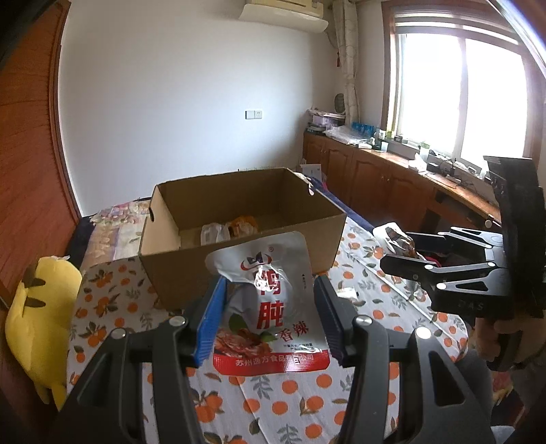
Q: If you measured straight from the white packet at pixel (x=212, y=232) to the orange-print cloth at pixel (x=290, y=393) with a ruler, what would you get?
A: 0.335 metres
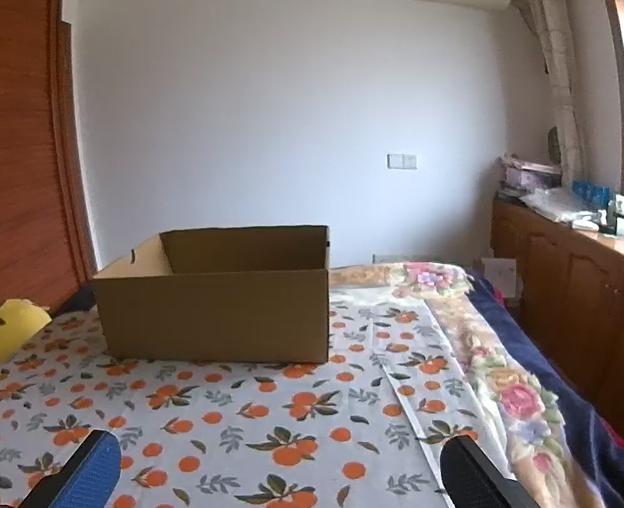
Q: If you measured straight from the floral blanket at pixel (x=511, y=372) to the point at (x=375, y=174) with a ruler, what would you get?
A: 1.539 metres
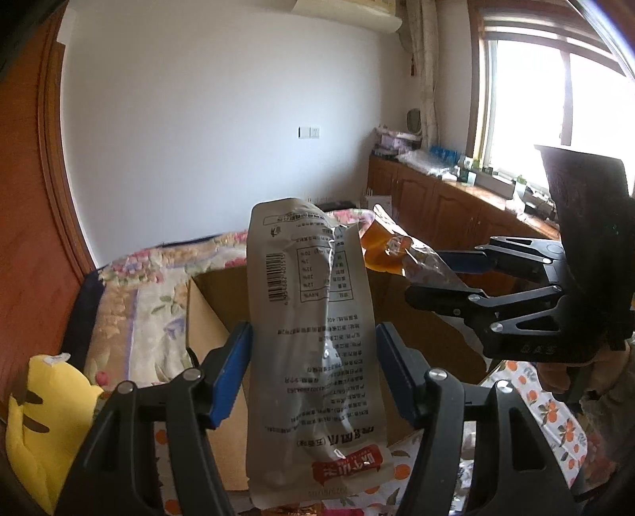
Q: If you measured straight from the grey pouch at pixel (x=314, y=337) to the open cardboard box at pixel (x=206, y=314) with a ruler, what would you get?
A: 0.196 metres
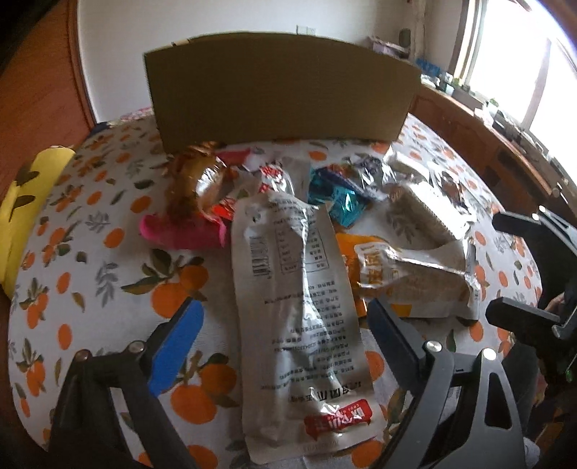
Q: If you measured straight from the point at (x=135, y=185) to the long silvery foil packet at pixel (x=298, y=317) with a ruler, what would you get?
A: 0.197 metres
